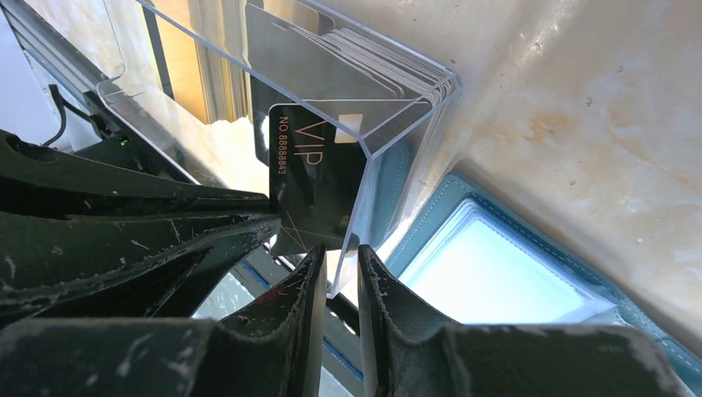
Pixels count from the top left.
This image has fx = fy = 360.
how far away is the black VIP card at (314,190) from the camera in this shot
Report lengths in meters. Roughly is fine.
0.13

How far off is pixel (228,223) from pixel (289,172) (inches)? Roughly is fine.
1

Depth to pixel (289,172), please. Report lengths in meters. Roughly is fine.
0.13

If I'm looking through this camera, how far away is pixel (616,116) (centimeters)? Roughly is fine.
11

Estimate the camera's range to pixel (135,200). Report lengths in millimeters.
94

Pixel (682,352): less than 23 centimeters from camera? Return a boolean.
true

